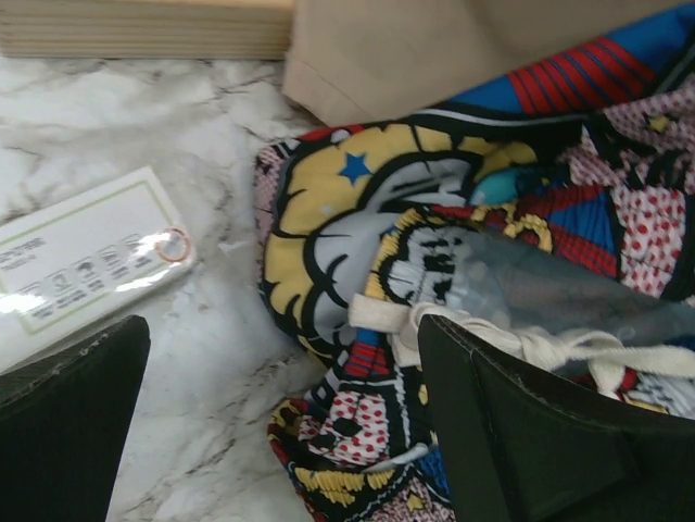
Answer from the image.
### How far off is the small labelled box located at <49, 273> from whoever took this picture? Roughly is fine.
8 inches

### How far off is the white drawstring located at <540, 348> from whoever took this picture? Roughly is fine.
8 inches

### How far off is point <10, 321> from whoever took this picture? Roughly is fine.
7 inches

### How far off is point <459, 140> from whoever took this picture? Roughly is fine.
8 inches

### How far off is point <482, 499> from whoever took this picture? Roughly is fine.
4 inches

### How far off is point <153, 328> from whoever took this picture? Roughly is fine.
10 inches

